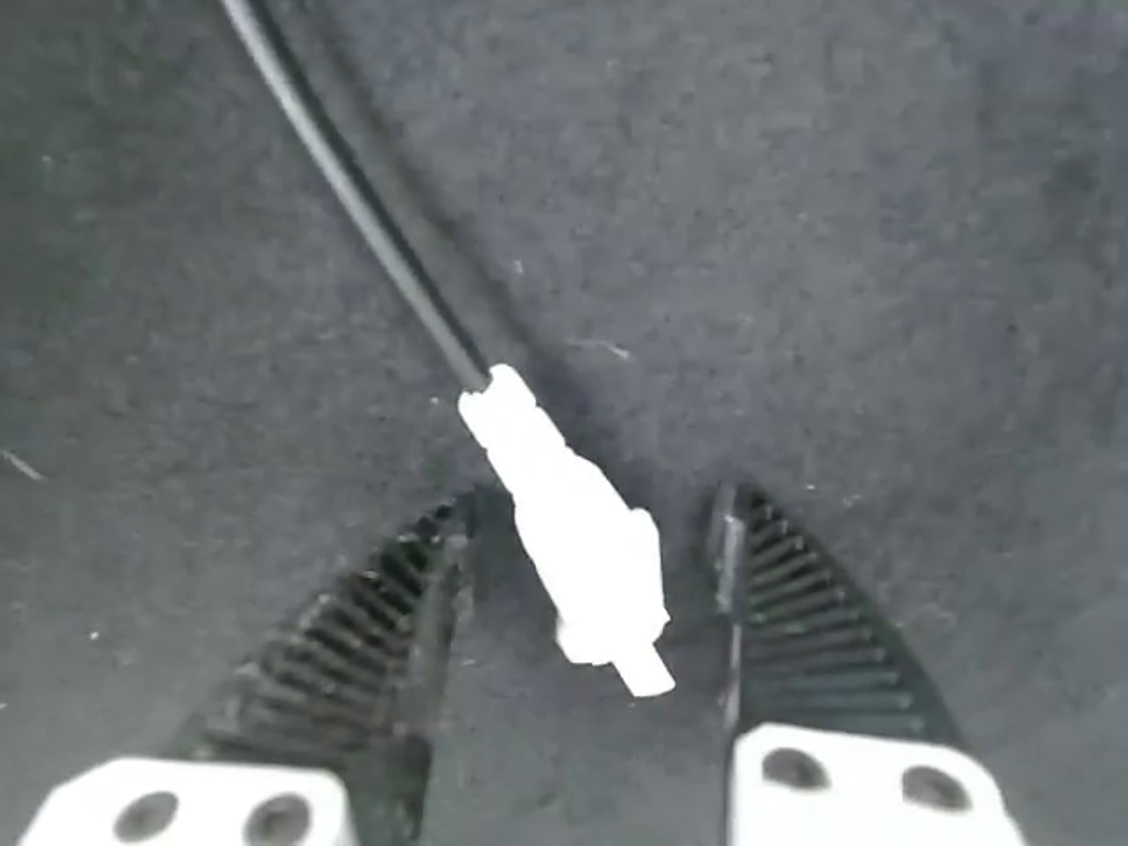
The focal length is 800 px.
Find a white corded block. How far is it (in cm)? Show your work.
Location: (593, 547)
Opposite edges: (527, 551), (629, 507)
Size in pixels = √((629 - 527)² + (551 - 507)²) = 111 px
Actual size ≈ 1.6 cm
Distance from the camera = focal length × actual size / size in pixels = 800 × 1.6 / 111 = 11.5 cm
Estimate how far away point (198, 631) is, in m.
0.13
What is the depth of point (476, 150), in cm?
10.0
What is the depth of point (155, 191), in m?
0.10
